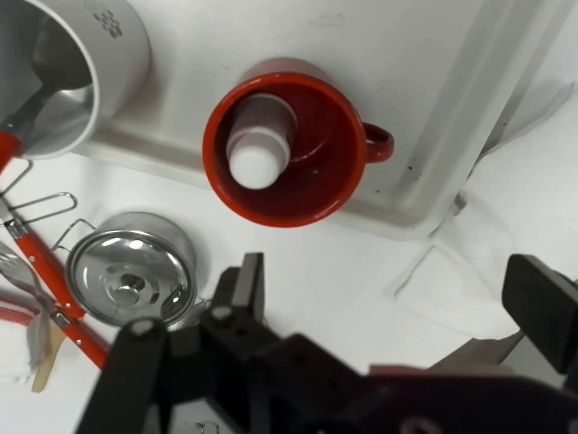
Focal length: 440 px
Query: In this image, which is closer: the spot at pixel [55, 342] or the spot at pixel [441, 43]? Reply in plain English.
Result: In this photo, of the spot at pixel [55, 342] and the spot at pixel [441, 43], the one closer to the camera is the spot at pixel [441, 43].
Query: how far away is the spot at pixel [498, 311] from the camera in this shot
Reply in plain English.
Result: Looking through the camera, the spot at pixel [498, 311] is about 0.386 meters away.
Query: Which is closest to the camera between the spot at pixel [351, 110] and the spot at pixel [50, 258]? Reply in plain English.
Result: In the depth comparison of the spot at pixel [351, 110] and the spot at pixel [50, 258], the closer one is the spot at pixel [351, 110].
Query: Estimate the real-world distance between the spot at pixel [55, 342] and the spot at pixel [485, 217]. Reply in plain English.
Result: The 3D distance between the spot at pixel [55, 342] and the spot at pixel [485, 217] comes to 0.389 meters.
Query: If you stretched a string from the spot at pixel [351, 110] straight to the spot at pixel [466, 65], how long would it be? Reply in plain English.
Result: The 3D distance between the spot at pixel [351, 110] and the spot at pixel [466, 65] comes to 0.120 meters.
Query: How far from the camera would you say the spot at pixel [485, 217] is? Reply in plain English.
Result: The distance between the lens and the spot at pixel [485, 217] is 0.340 meters.
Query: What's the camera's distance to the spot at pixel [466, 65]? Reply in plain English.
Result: In this image, the depth of the spot at pixel [466, 65] is roughly 0.299 meters.
